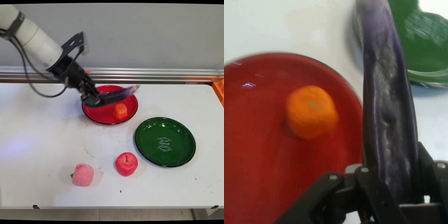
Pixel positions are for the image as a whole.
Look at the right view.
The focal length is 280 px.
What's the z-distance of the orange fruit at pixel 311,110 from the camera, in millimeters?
333 mm
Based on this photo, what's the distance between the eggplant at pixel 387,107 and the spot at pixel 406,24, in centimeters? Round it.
30 cm
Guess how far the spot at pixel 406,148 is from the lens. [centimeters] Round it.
16 cm
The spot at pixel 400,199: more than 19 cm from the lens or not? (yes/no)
no
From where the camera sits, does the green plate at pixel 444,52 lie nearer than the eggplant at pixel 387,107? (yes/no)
no
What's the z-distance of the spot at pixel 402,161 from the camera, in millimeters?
157 mm
